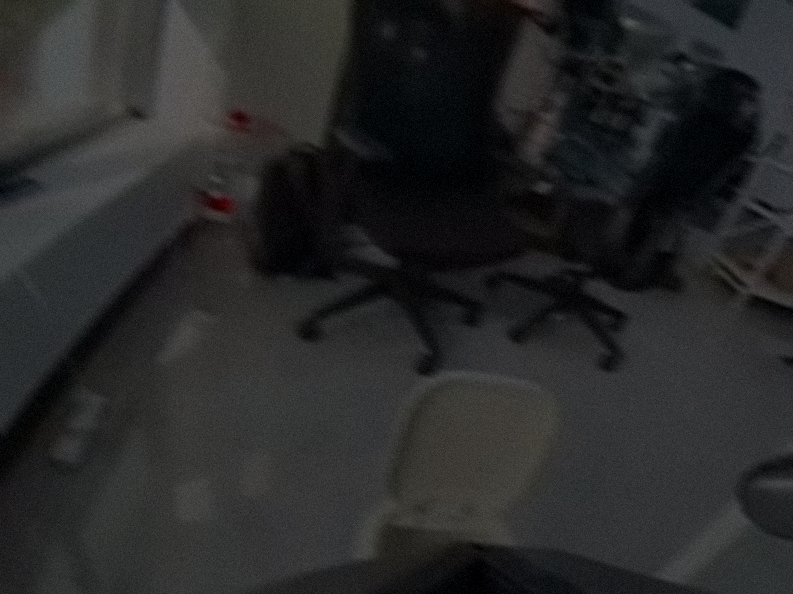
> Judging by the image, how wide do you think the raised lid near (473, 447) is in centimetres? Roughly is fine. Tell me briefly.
Probably around 19 cm.
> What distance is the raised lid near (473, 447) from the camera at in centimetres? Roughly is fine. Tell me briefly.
The raised lid near (473, 447) sits about 58 cm away.
